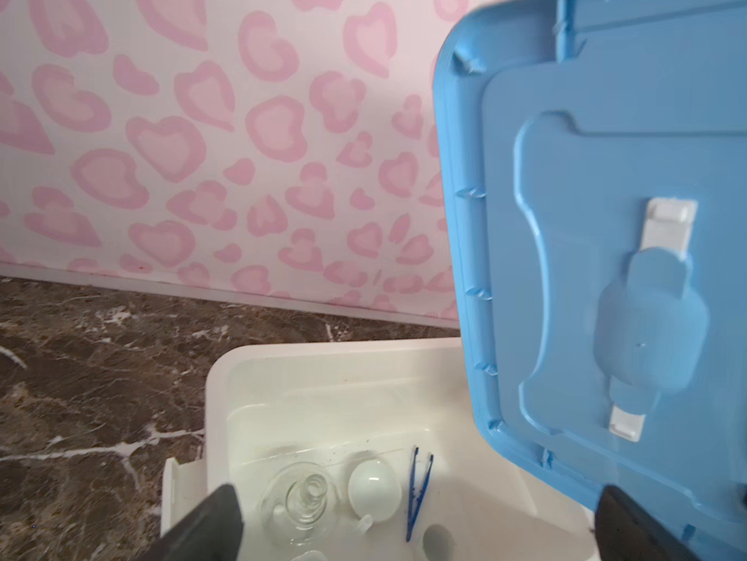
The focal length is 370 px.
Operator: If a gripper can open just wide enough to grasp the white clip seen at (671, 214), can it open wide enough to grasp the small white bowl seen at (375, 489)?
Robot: no
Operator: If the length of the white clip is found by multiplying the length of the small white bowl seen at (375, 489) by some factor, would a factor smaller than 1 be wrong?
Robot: no
